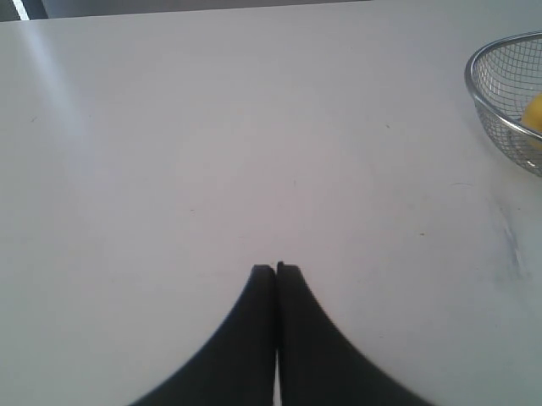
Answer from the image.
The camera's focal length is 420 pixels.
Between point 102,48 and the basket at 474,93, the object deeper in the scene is point 102,48.
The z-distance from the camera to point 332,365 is 70mm.
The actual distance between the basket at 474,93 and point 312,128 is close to 144mm.
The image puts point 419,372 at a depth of 226mm.
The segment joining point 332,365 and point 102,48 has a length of 596mm.
